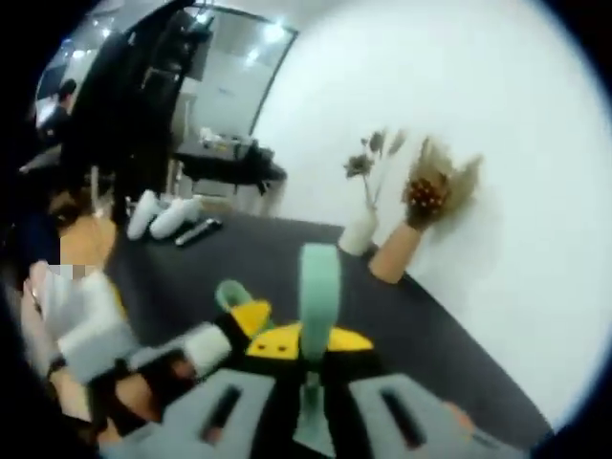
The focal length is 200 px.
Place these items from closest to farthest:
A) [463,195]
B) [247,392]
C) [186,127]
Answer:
[247,392]
[463,195]
[186,127]

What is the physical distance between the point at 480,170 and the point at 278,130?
1397 mm

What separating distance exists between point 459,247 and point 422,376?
339 millimetres

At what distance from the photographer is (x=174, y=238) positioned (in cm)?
29.3

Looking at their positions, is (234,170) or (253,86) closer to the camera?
(234,170)

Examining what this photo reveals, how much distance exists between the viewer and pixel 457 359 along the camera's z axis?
0.26 m

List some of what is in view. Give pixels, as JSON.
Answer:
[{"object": "green handle", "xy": [318, 287]}]

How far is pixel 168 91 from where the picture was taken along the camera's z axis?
1.696 feet

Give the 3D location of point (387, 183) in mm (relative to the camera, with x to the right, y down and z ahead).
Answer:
(247, -156, 624)

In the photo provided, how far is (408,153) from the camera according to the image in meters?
0.56

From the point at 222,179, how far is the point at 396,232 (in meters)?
0.95

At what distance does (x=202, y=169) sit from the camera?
3.016 ft

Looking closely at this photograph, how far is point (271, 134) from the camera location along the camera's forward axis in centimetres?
151.3

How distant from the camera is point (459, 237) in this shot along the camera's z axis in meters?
0.41

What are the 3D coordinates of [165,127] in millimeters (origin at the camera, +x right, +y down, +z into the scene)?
(-633, -440, 601)

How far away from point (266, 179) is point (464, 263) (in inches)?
41.92

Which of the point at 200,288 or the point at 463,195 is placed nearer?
the point at 200,288

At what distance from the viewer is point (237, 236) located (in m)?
0.39
